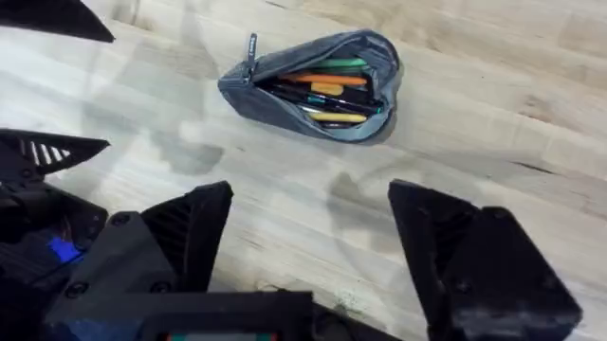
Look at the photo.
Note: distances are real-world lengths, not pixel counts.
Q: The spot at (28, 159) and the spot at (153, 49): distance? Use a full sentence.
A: The real-world distance between the spot at (28, 159) and the spot at (153, 49) is approximately 0.312 metres.
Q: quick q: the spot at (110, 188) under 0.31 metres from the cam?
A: No
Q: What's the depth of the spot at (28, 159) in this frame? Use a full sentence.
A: From the lens, the spot at (28, 159) is about 0.272 metres away.
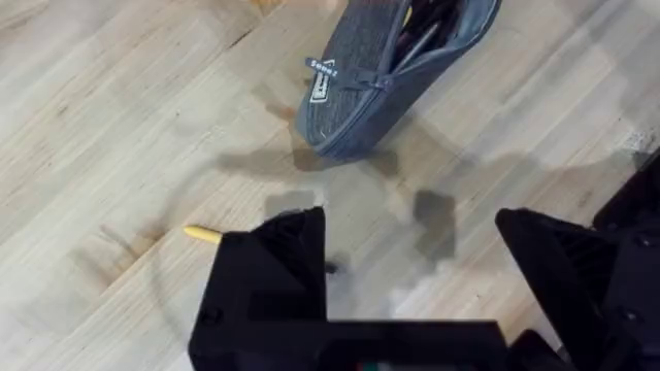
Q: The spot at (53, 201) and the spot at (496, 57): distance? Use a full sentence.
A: The real-world distance between the spot at (53, 201) and the spot at (496, 57) is approximately 0.453 metres.
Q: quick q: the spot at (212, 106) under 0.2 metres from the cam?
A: No
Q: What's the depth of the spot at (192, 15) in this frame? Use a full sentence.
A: From the lens, the spot at (192, 15) is about 0.359 metres away.
